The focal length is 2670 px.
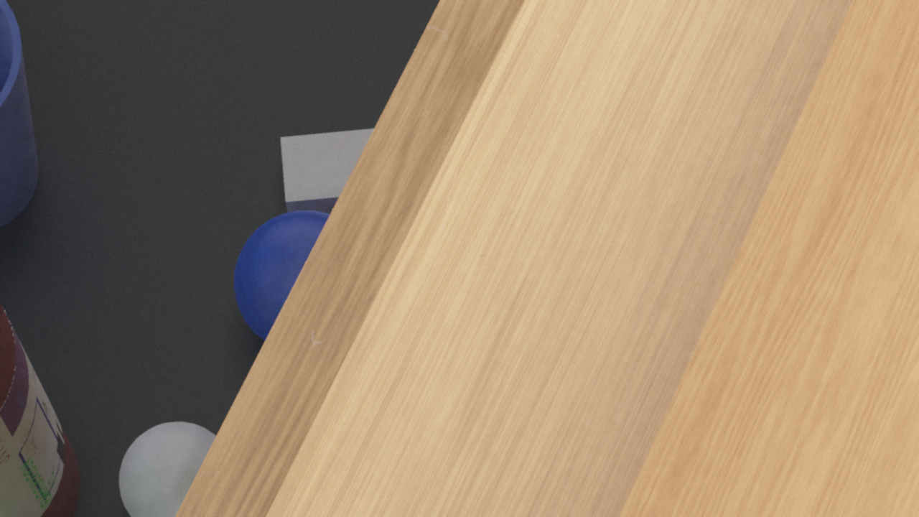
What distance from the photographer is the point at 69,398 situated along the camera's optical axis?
1.071 metres

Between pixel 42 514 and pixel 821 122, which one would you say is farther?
pixel 821 122

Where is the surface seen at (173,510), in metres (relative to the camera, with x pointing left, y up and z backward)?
(0.109, -0.095, -1.012)

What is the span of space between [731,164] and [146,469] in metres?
0.528

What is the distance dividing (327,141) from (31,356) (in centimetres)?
14.8

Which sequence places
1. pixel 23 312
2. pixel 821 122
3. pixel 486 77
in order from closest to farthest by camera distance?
pixel 486 77 → pixel 23 312 → pixel 821 122

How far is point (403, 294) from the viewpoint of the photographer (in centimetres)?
69.7

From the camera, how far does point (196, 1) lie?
1135mm

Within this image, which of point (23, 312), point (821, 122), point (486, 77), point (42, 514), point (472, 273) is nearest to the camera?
point (486, 77)

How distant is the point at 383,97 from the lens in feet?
3.666

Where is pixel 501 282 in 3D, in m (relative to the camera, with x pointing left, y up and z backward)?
(-0.013, -0.008, -0.846)

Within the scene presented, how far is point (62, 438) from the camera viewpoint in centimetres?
101.7

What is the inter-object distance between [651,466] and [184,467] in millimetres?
730

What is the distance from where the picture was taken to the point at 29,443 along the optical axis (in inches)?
37.71

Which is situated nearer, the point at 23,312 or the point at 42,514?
the point at 42,514

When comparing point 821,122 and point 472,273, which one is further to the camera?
point 821,122

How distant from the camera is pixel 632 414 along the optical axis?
4.884 ft

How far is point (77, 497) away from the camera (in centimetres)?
105.2

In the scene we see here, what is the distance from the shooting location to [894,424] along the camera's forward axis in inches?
67.42

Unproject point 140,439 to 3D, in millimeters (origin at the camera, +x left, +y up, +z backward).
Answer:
(123, -69, -1026)

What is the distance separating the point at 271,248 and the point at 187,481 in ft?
0.316

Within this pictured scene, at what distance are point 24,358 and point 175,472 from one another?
0.096 m

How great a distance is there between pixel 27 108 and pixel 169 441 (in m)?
0.143
